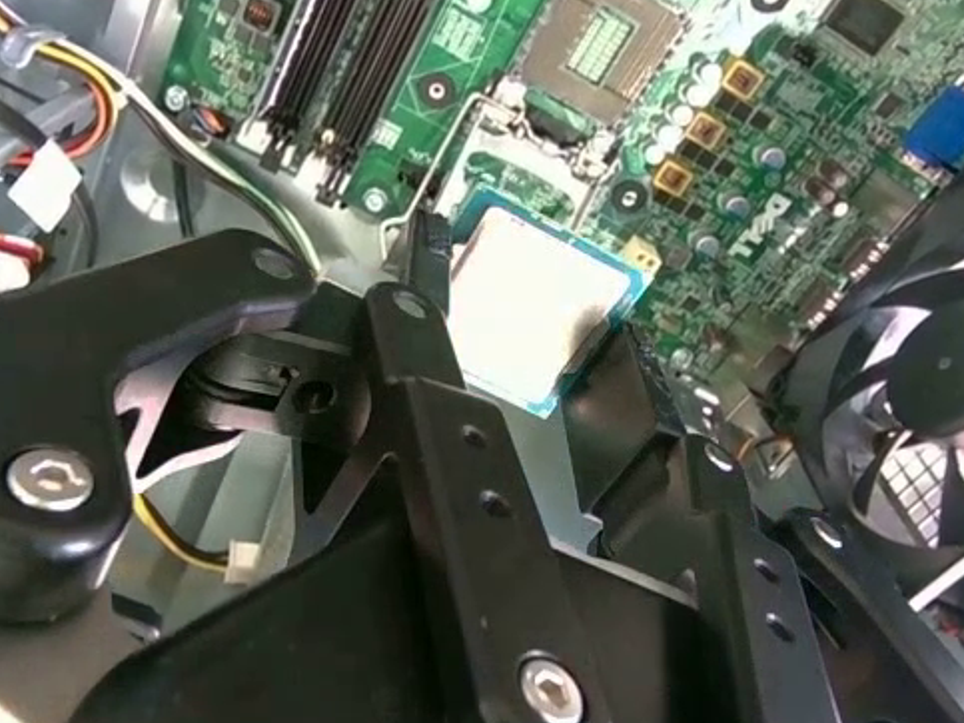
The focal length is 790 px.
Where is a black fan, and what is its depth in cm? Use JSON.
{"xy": [961, 386], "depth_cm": 18.6}
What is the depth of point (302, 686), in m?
0.061
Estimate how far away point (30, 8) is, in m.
0.255
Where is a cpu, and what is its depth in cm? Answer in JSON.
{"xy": [537, 302], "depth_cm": 14.9}
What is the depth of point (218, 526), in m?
0.294
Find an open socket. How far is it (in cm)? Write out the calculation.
Position in the image: (617, 22)
Edge pixels: (549, 10), (651, 78)
Size in pixels = √((651 - 549)² + (78 - 10)²) = 123 px
Real size ≈ 3.8 cm
Distance from the camera = focal length · real size / size in pixels = 790 · 3.8 / 123 = 24.4 cm
